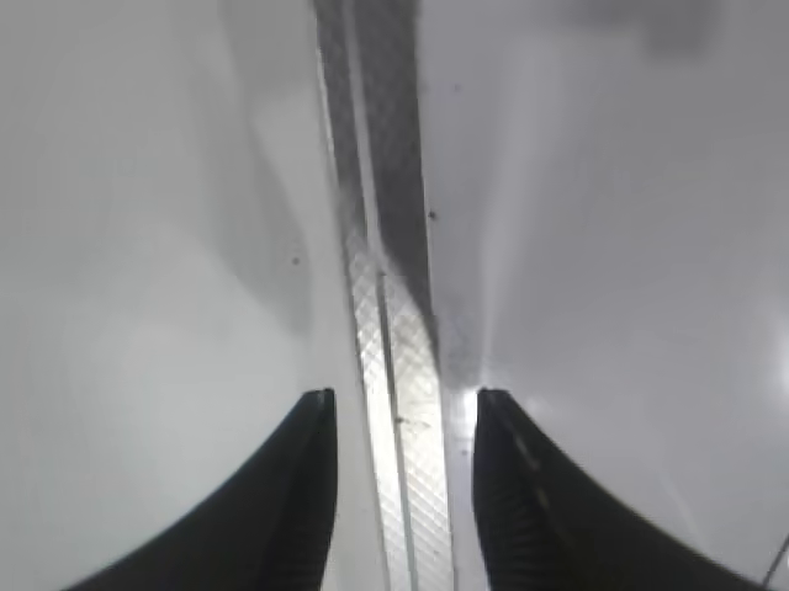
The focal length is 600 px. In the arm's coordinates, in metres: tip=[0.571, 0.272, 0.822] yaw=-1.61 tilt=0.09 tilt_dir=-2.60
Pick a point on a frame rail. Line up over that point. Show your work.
Frame rail: pixel (395, 309)
Going straight down, the gripper lands at: (401, 380)
Gap right in the image ≈ -0.002 m
Gap up in the image ≈ 0.019 m
Image right, in the arm's axes = (cos(yaw), sin(yaw)) = (cos(-1.61), sin(-1.61)) = (-0.039, -0.999)
Image up, in the arm's axes = (-sin(yaw), cos(yaw)) = (0.999, -0.039)
Move = gap right × image right + gap up × image up = -0.002 × (-0.039, -0.999) + 0.019 × (0.999, -0.039) = (0.019, 0.001) m
Goal = tip + move = (0.571, 0.272) + (0.019, 0.001) = (0.590, 0.273) m
Distance to move = √(0.019² + 0.001²) = 0.019 m
Already lined up (within 0.02 m)? 0.019 < 0.02, so yes
